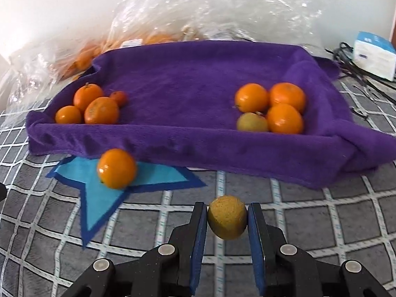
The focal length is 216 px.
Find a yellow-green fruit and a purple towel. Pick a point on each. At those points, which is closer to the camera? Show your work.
Yellow-green fruit: pixel (227, 217), depth ~ 10.8 cm
Purple towel: pixel (195, 81), depth ~ 27.0 cm
Compare the depths: 10.8 < 27.0
Closer: yellow-green fruit
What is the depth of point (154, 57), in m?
0.305
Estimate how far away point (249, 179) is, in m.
0.171
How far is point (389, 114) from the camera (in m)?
0.229
